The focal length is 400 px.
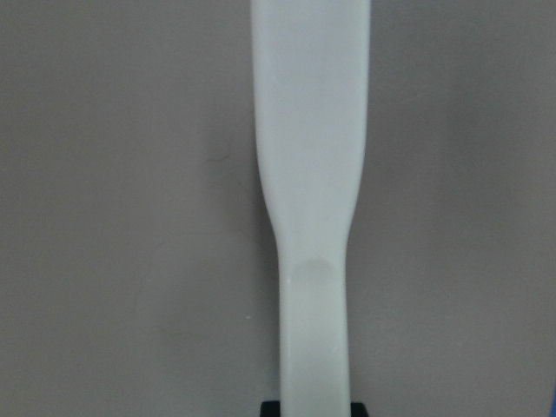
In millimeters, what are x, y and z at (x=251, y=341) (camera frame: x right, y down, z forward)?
(-19, 92, 274)

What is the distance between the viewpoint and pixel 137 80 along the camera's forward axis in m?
0.27

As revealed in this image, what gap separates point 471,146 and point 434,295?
0.10 m

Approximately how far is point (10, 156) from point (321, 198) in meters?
0.24

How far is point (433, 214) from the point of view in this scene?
0.830ft

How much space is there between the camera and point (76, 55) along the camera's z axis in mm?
268

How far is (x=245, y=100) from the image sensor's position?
25.9cm

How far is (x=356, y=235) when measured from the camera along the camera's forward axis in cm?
25.9

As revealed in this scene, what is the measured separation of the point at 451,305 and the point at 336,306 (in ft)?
0.47

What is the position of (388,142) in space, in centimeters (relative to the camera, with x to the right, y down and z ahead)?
(6.8, -4.0, 25.1)

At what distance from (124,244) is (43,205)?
6.4 cm

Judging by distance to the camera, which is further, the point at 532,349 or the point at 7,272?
the point at 7,272

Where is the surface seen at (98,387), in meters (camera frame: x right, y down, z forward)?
(-0.130, 0.130, 0.289)

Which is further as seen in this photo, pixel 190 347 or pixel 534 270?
pixel 190 347

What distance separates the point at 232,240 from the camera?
0.881 feet

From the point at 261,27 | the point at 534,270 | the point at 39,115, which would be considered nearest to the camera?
the point at 261,27

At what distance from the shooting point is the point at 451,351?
26.1cm

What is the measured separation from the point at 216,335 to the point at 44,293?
128 millimetres

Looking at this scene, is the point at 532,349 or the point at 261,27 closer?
the point at 261,27

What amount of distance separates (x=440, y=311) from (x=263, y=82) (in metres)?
0.19

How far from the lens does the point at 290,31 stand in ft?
0.47

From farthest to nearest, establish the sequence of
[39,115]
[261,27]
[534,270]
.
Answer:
[39,115]
[534,270]
[261,27]

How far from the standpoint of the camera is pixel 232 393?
0.28 m
